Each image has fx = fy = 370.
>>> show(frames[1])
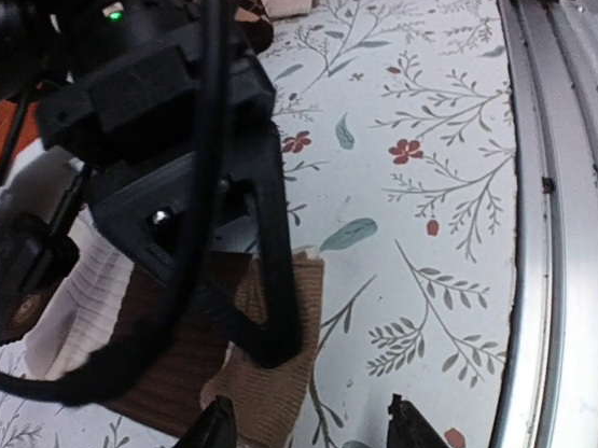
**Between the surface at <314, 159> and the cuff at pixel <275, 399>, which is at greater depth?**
My answer is the surface at <314, 159>.

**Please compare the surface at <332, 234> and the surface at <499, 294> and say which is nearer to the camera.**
Looks like the surface at <499, 294>.

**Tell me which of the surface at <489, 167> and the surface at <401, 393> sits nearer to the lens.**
I'd say the surface at <401, 393>.

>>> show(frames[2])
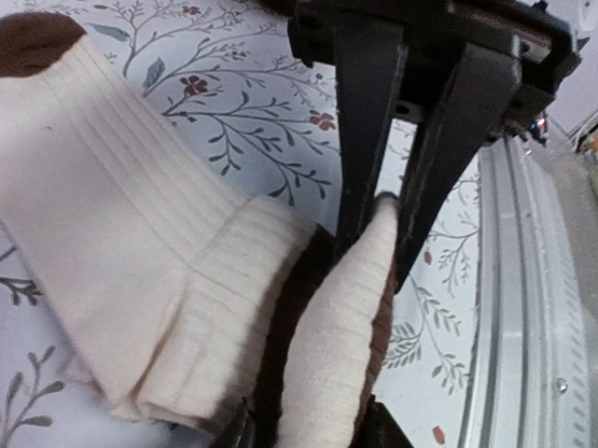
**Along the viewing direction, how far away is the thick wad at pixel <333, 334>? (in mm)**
85 millimetres.

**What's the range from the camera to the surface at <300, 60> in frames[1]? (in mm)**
The depth is 264 millimetres.

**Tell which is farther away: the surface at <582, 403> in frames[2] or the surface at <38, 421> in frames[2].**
I'd go with the surface at <582, 403> in frames[2].

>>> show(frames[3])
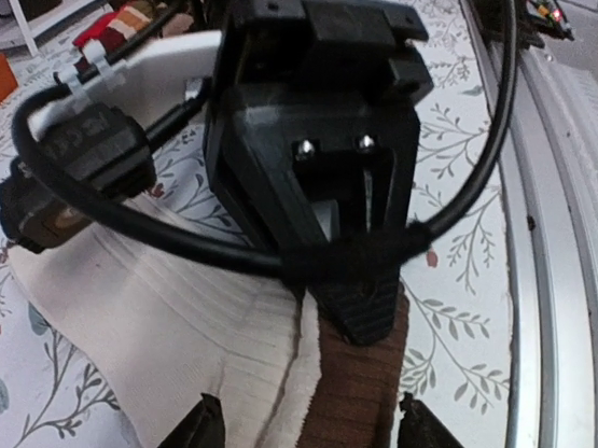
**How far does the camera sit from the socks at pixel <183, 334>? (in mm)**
The camera is 135 millimetres from the socks at pixel <183, 334>.

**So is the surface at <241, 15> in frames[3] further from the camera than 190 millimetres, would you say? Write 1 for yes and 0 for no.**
0

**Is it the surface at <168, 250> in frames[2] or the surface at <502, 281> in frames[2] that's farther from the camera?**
The surface at <502, 281> in frames[2] is further.

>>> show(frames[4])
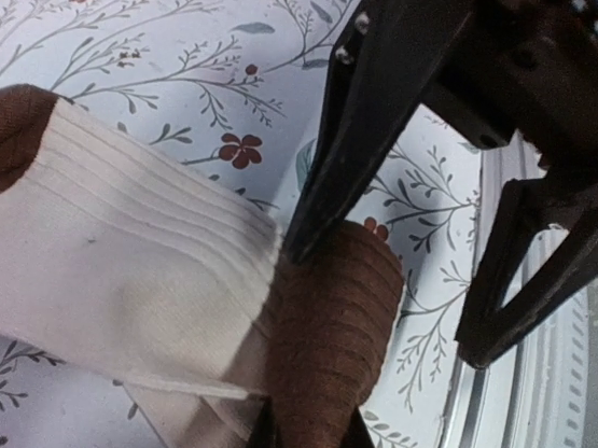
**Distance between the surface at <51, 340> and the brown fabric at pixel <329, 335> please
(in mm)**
Best guess: 74 millimetres.

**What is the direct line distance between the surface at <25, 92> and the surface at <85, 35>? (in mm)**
Best guess: 61 millimetres.

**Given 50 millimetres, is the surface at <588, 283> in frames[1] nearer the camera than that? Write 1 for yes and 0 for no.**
0

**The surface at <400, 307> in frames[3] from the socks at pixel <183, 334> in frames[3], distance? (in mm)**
They're about 83 millimetres apart.

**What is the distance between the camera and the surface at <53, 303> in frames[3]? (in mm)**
Estimated at 148 millimetres.

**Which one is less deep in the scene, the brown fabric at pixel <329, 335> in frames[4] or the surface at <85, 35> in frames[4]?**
The closer one is the brown fabric at pixel <329, 335> in frames[4].

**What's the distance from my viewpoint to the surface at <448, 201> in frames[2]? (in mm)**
It's 217 millimetres away.

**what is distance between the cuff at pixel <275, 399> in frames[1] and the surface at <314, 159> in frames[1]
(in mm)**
Close to 125 millimetres.

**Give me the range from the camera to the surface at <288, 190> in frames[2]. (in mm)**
Maybe 160 millimetres.

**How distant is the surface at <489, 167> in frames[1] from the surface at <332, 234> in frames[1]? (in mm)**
About 84 millimetres apart.

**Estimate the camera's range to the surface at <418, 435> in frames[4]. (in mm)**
About 118 millimetres.

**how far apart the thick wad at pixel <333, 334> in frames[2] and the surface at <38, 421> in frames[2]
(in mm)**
About 84 millimetres.

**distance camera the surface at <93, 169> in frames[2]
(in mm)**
It's roughly 116 millimetres from the lens.

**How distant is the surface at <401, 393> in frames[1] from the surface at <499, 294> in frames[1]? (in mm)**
My estimate is 54 millimetres.

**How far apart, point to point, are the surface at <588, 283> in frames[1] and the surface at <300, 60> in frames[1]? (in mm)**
Around 241 millimetres, point to point.

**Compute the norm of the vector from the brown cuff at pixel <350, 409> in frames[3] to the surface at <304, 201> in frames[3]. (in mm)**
63 millimetres

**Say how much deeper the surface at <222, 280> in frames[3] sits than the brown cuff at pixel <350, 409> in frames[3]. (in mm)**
The gap is 50 millimetres.

